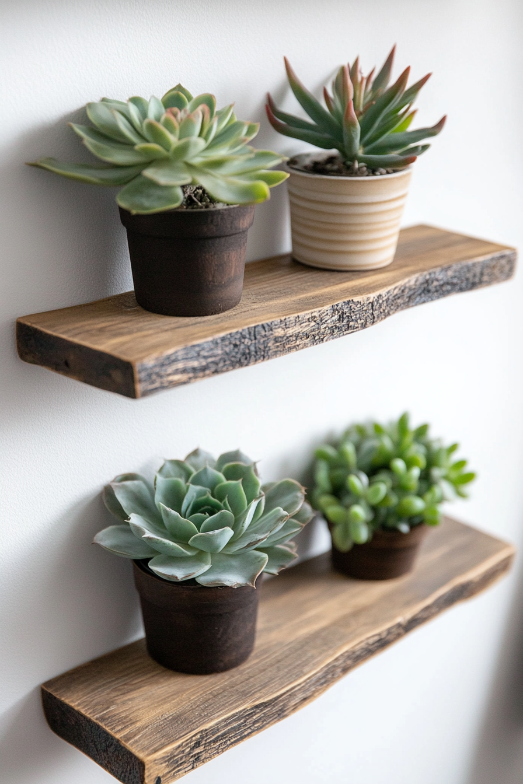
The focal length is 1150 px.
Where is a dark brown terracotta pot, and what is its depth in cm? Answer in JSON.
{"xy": [188, 258], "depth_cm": 83.0}
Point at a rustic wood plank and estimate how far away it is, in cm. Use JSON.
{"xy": [255, 320], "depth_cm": 85.3}
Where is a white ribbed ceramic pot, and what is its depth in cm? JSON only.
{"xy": [347, 218], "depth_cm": 95.6}
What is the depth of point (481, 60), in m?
1.160
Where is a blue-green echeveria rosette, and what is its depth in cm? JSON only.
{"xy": [171, 152], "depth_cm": 79.9}
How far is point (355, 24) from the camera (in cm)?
101.6
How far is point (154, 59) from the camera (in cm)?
88.0
